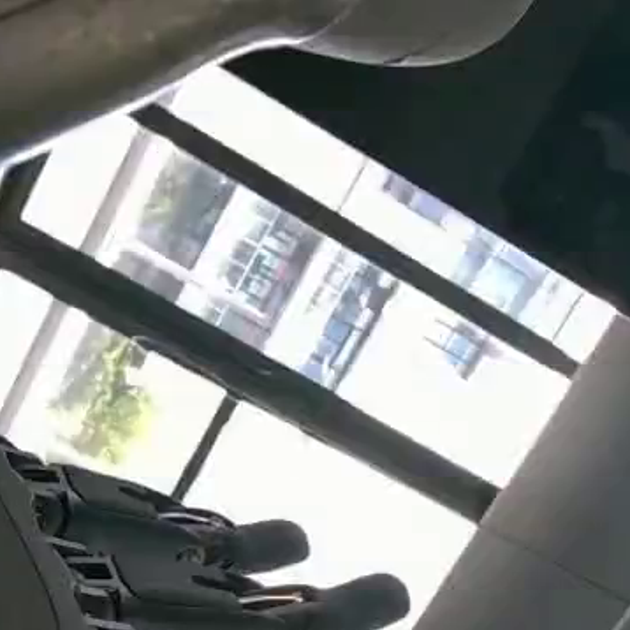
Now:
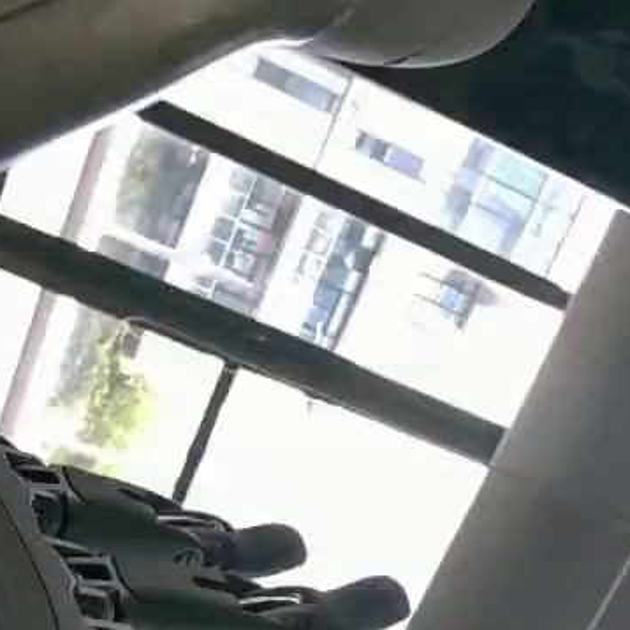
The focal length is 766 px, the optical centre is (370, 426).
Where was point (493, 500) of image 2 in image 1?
[480, 559]
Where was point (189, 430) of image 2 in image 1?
[187, 448]
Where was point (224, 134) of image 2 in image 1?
[248, 165]
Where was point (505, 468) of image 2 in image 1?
[495, 529]
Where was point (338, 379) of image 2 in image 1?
[338, 421]
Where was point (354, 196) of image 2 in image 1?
[372, 240]
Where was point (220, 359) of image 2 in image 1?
[223, 389]
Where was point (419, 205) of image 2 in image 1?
[436, 254]
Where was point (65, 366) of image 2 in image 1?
[71, 371]
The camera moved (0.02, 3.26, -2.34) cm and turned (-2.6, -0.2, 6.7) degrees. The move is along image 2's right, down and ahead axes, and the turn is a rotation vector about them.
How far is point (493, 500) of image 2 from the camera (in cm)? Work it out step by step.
Same point in image 1: (480, 559)
Lens distortion: small
Without the rotation = (480, 559) rotated by (2.6, 0.2, -6.7) degrees = (495, 510)
Shift in y = 510 - 500 = 10 px
Pixels from centre = 510 - 426 = 84 px
Depth = (focal length * move down - pixels from centre * move ahead) / shift = (766 * 3.26 - 84 * (-2.34)) / 10 = (2497.16 - (-196.56)) / 10 = 2693.72 / 10 = 269.4 cm
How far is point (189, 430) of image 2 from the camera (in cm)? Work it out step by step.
Same point in image 1: (187, 448)
Lens distortion: small
Without the rotation = (187, 448) rotated by (2.6, 0.2, -6.7) degrees = (192, 434)
Shift in y = 434 - 430 = 4 px, too small to triangulate
Estimated depth: about 302.0 cm
